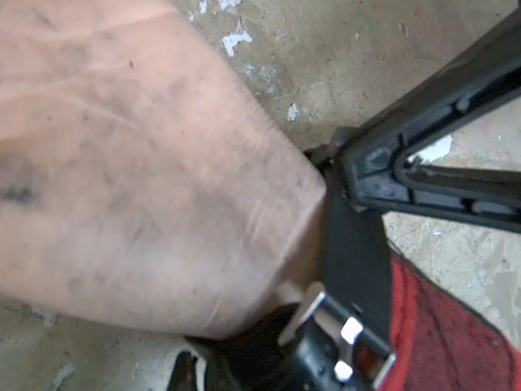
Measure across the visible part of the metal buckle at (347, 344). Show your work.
Real size: about 2.5 cm
Edge pixels: (295, 311), (389, 370)
Size in pixels = sqrt((389 - 295)^2 + (370 - 311)^2) = 111 px
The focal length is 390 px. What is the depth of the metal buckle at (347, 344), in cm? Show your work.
Depth = focal length * real size / size in pixels = 390 * 2.5 / 111 = 8.8 cm
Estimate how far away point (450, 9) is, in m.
0.247
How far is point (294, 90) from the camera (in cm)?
18.0
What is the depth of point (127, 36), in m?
0.102
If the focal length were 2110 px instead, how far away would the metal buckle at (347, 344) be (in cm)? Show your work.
Depth = focal length * real size / size in pixels = 2110 * 2.5 / 111 = 47.5 cm
